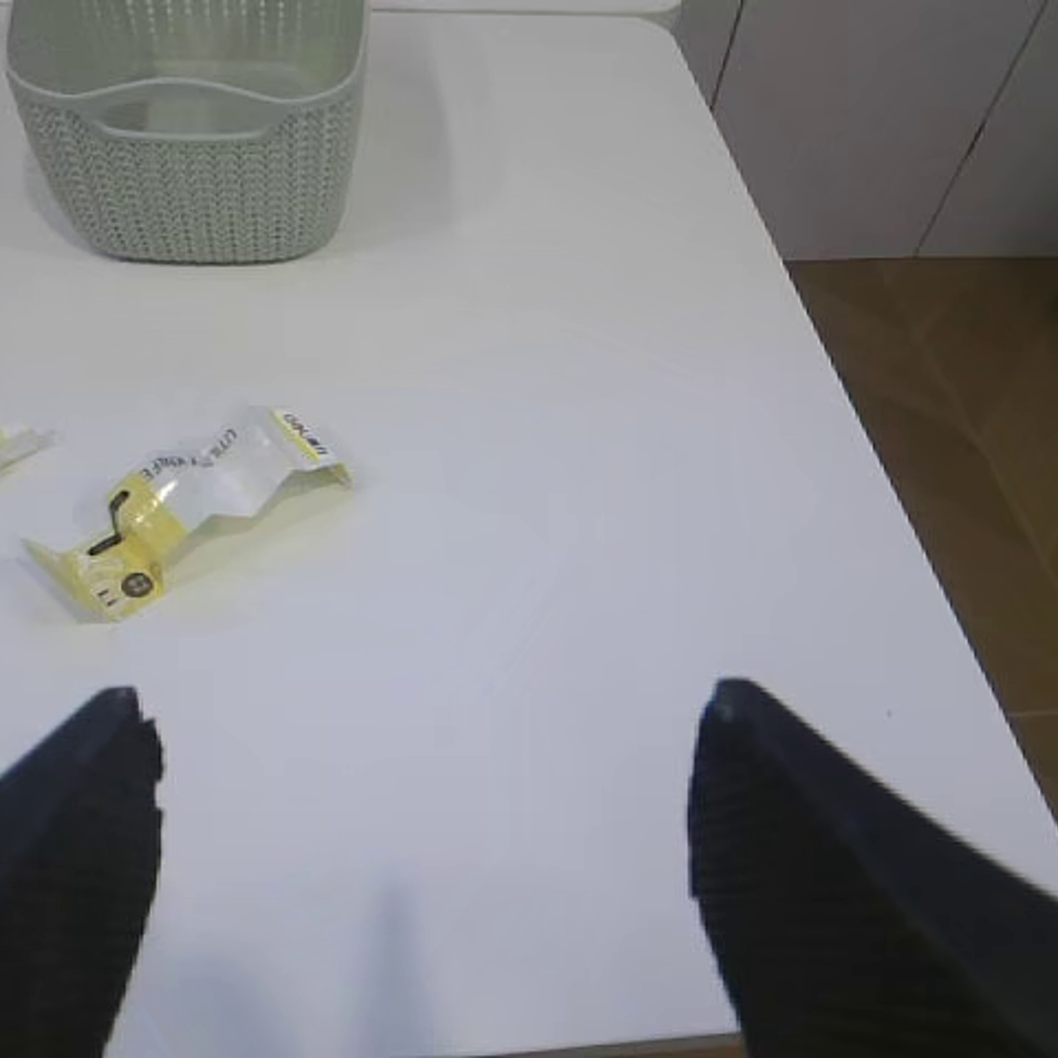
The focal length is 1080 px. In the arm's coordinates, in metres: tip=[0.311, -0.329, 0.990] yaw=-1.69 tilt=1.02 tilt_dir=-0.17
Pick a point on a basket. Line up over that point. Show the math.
Basket: at (217, 166)
Spot straight below the gripper: (351, 1023)
Error right in the image ≈ -0.063 m
Error up in the image ≈ 0.323 m
Image right, in the arm's axes = (cos(yaw), sin(yaw)) = (cos(-1.69), sin(-1.69)) = (-0.119, -0.993)
Image up, in the arm's axes = (-sin(yaw), cos(yaw)) = (0.993, -0.119)
Move = error right * image right + error up * image up = -0.063 * (-0.119, -0.993) + 0.323 * (0.993, -0.119) = (0.328, 0.024) m
New position = tip + move = (0.311, -0.329) + (0.328, 0.024) = (0.639, -0.305) m
Distance to move = sqrt(0.328^2 + 0.024^2) = 0.329 m
Lined up before moving (within 0.02 m)? 0.329 >= 0.02, so no
